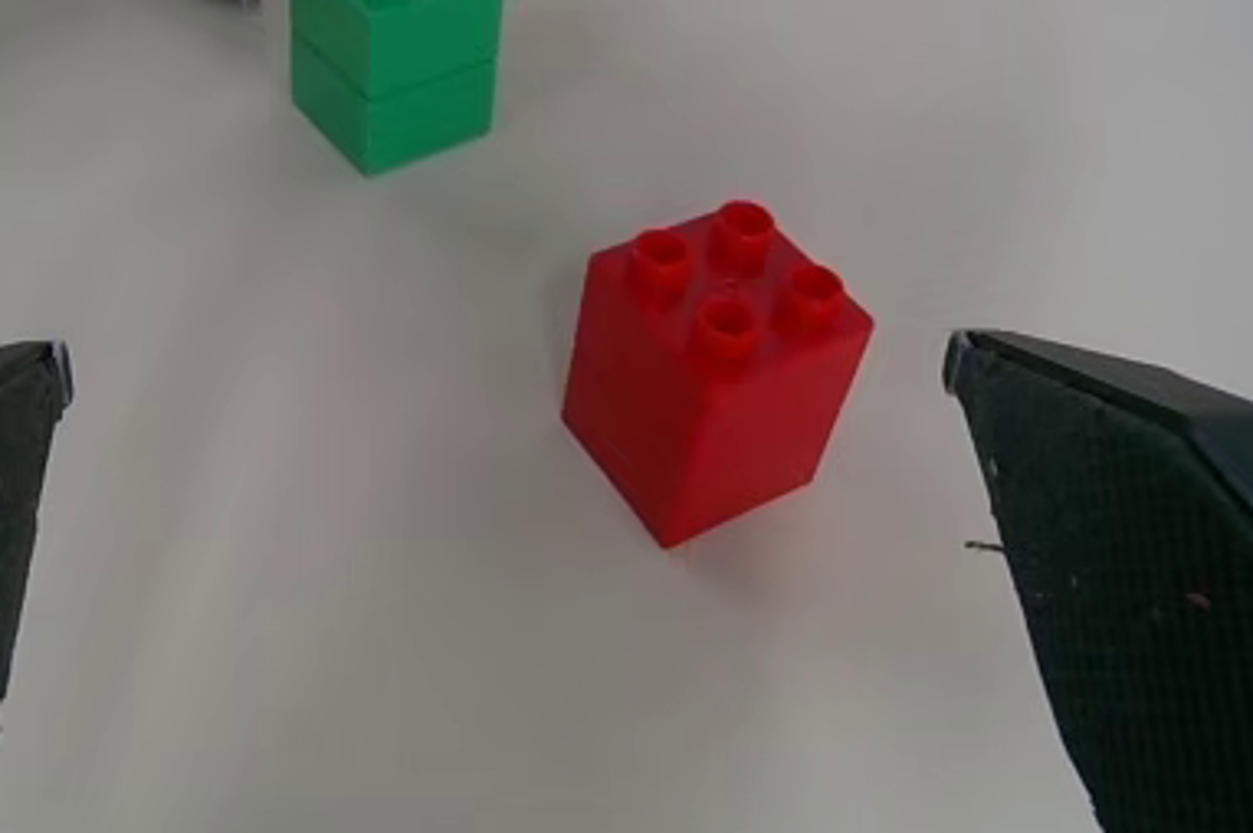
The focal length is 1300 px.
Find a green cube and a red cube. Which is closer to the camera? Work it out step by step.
Green cube: pixel (398, 1), depth ~ 24.4 cm
Red cube: pixel (719, 342), depth ~ 17.7 cm
Compare the depths: 17.7 < 24.4
Closer: red cube
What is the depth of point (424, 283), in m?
0.24
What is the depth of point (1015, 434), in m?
0.10
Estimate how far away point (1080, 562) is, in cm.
8.5
